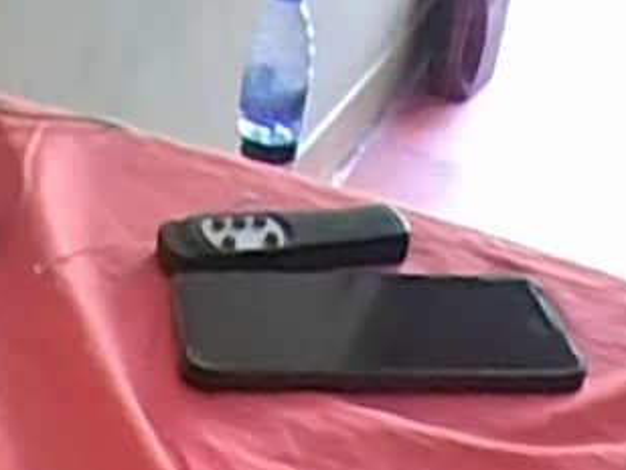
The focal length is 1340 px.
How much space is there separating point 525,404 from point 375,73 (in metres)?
2.07

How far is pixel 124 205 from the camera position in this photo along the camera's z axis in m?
0.64

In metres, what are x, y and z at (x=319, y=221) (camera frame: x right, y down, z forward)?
(0.003, -0.006, 0.615)

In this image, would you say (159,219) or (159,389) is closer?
(159,389)

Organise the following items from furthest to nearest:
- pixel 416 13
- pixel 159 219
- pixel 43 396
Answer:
pixel 416 13 → pixel 159 219 → pixel 43 396

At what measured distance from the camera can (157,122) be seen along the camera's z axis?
171.0cm

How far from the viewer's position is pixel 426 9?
2463 mm

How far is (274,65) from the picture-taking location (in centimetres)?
130.3

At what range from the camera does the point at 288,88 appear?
1.31 meters

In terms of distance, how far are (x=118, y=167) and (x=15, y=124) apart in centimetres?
5.9

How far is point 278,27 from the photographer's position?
1.27 m

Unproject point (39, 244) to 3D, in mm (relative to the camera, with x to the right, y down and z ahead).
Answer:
(-116, 4, 566)

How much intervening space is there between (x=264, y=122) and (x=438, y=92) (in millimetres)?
1535

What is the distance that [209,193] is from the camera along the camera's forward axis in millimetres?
652

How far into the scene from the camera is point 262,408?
0.50 meters

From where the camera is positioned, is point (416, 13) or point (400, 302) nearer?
point (400, 302)

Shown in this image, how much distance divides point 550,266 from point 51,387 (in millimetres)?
249

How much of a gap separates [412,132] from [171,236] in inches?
91.14

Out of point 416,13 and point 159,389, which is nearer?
point 159,389

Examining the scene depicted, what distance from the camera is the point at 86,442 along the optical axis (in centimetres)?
46.3

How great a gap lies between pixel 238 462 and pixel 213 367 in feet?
0.15

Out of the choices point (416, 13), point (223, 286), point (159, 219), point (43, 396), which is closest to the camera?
point (43, 396)

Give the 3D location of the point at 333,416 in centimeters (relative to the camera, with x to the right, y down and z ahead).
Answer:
(0.8, 6.8, 50.2)
